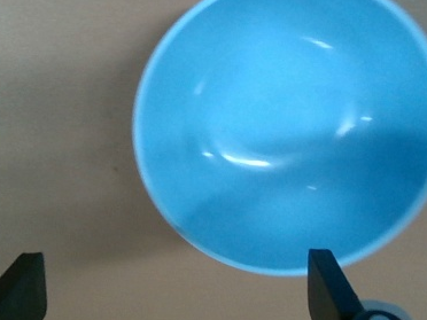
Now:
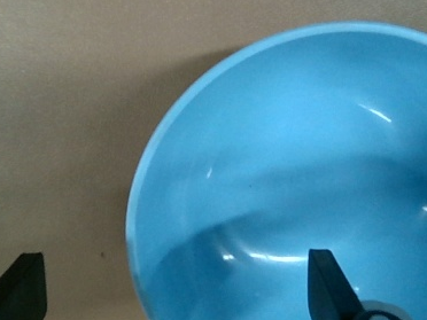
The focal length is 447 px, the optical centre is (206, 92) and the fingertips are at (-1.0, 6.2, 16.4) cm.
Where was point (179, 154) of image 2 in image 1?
[170, 83]
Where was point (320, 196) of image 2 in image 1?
[281, 115]
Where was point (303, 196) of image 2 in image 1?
[269, 116]
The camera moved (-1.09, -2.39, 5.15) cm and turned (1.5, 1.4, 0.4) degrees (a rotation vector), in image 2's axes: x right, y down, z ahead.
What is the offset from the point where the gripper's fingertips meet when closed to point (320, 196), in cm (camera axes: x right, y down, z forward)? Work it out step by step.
Match in image 1: (281, 115)
Lens distortion: small
With the camera's turn undone = (281, 115) rotated by (-1.5, -1.4, -0.4) degrees = (270, 126)
Disparity in y = 126 - 196 = -70 px
Pixels from centre = 126 - 92 = 34 px
Depth = (focal length * move down - pixels from centre * move ahead) / disparity = (447 * (-2.39) - 34 * 5.15) / (-70) = (-1068.33 - 175.1) / (-70) = -1243.43 / (-70) = 17.8 cm
Right of the camera = (x - centre x) * depth / focal length = (320 - 206) * 17.8 / 447 = 4.5 cm
Down from the camera = (y - centre y) * depth / focal length = (196 - 92) * 17.8 / 447 = 4.1 cm
Offset = (right, down, depth) - fingertips = (4.5, 4.1, 17.8) - (-1.0, 6.2, 16.4) = (5.5, -2.1, 1.4) cm
Between the fingers? no
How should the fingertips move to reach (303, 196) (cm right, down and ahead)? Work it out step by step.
Match in image 1: (269, 116)
Lens distortion: small
With the camera's turn undone = (269, 116) rotated by (-1.5, -1.4, -0.4) degrees = (258, 127)
Disparity in y = 127 - 196 = -69 px
Pixels from centre = 127 - 92 = 35 px
Depth = (focal length * move down - pixels from centre * move ahead) / disparity = (447 * (-2.39) - 35 * 5.15) / (-69) = (-1068.33 - 180.25) / (-69) = -1248.58 / (-69) = 18.1 cm
Right of the camera = (x - centre x) * depth / focal length = (303 - 206) * 18.1 / 447 = 3.9 cm
Down from the camera = (y - centre y) * depth / focal length = (196 - 92) * 18.1 / 447 = 4.2 cm
Offset = (right, down, depth) - fingertips = (3.9, 4.2, 18.1) - (-1.0, 6.2, 16.4) = (4.9, -2.0, 1.7) cm
Between the fingers? no
